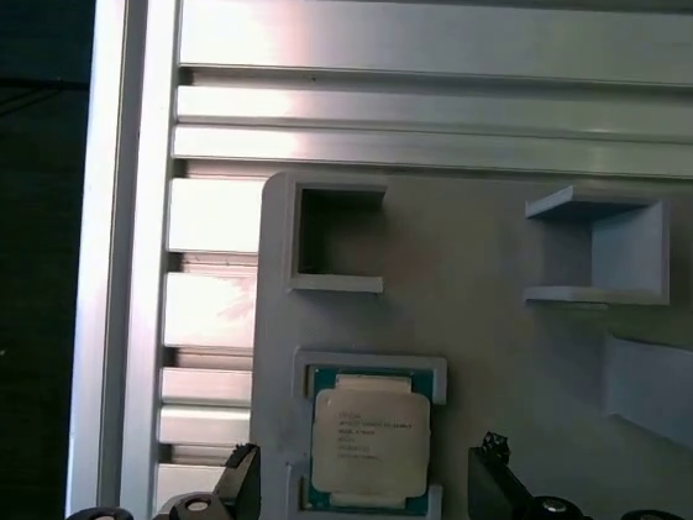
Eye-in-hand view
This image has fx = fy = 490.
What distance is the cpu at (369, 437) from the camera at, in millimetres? 179 millimetres
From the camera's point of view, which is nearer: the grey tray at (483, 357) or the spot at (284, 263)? the spot at (284, 263)
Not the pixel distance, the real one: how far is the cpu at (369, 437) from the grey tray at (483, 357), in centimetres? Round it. 6 centimetres
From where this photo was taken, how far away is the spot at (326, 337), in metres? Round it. 0.20 metres
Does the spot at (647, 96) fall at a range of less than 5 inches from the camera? no
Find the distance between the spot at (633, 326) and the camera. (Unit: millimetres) 199 millimetres
